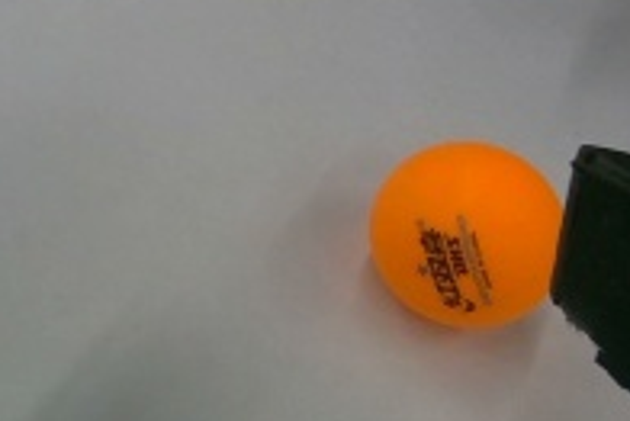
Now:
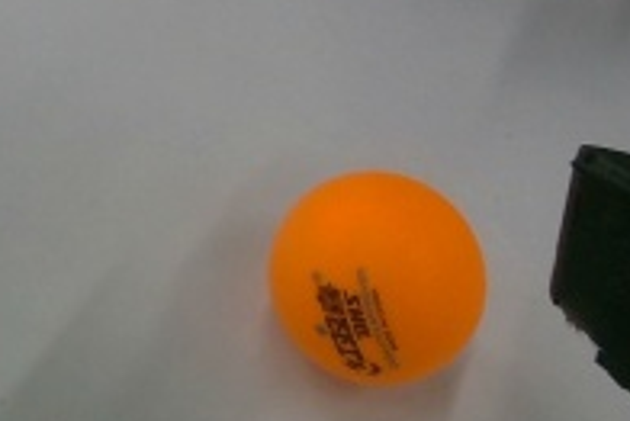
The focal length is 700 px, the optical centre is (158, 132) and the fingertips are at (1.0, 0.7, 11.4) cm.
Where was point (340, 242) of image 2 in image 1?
[440, 195]
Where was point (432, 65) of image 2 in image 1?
[504, 72]
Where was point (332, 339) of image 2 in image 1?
[432, 277]
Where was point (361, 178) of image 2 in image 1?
[457, 146]
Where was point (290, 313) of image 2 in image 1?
[390, 260]
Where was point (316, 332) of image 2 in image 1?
[417, 273]
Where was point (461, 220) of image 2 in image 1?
[546, 184]
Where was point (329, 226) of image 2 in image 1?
[430, 183]
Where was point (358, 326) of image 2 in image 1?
[457, 265]
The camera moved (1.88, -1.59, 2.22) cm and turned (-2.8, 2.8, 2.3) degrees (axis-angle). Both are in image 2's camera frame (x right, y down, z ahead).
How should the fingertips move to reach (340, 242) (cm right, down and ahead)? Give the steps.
Match in image 1: (440, 195)
Lens distortion: small
Without the rotation = (440, 195) rotated by (2.8, -2.8, -2.3) degrees = (402, 149)
Parallax in y = 149 - 242 = -93 px
Pixels from centre = 149 - 132 = 17 px
Depth = (focal length * move down - pixels from centre * move ahead) / parallax = (700 * (-1.59) - 17 * 2.22) / (-93) = (-1113 - 37.74) / (-93) = -1150.74 / (-93) = 12.4 cm
Right of the camera = (x - centre x) * depth / focal length = (340 - 158) * 12.4 / 700 = 3.2 cm
Down from the camera = (y - centre y) * depth / focal length = (242 - 132) * 12.4 / 700 = 1.9 cm
Offset = (right, down, depth) - fingertips = (3.2, 1.9, 12.4) - (1.0, 0.7, 11.4) = (2.2, 1.2, 1.0) cm
If I closed now, would that point be between the fingertips? maybe
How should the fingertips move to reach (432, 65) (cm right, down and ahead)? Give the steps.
Match in image 1: (504, 72)
Lens distortion: small
Without the rotation = (504, 72) rotated by (2.8, -2.8, -2.3) degrees = (461, 26)
Parallax in y = 26 - 65 = -39 px
Pixels from centre = 26 - 132 = -106 px
Depth = (focal length * move down - pixels from centre * move ahead) / parallax = (700 * (-1.59) - (-106) * 2.22) / (-39) = (-1113 - (-235.32)) / (-39) = -877.68 / (-39) = 22.5 cm
Right of the camera = (x - centre x) * depth / focal length = (432 - 158) * 22.5 / 700 = 8.8 cm
Down from the camera = (y - centre y) * depth / focal length = (65 - 132) * 22.5 / 700 = -2.2 cm
Offset = (right, down, depth) - fingertips = (8.8, -2.2, 22.5) - (1.0, 0.7, 11.4) = (7.8, -2.9, 11.1) cm
If I closed now, would that point be between the fingertips? no
